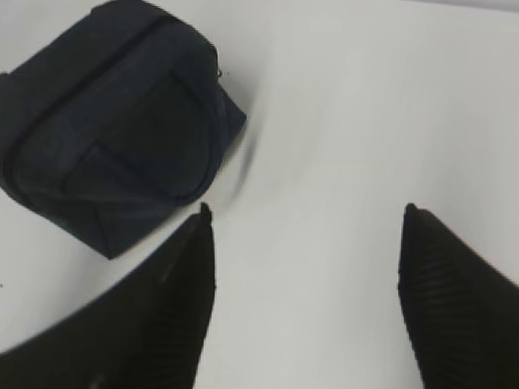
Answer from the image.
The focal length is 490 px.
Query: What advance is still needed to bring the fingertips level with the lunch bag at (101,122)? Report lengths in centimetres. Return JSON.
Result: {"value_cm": 28.7}
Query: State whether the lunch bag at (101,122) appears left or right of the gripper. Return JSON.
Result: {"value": "left"}
